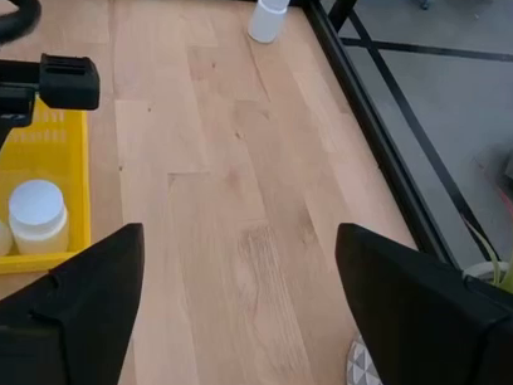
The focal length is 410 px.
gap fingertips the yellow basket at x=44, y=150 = 318 millimeters
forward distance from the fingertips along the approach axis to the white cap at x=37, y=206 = 155 millimeters
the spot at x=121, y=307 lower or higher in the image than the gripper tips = lower
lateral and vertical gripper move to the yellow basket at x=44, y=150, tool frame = left: 156 millimeters and down: 63 millimeters
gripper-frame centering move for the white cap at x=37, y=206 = left: 121 millimeters and down: 66 millimeters
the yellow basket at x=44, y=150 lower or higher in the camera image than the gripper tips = higher
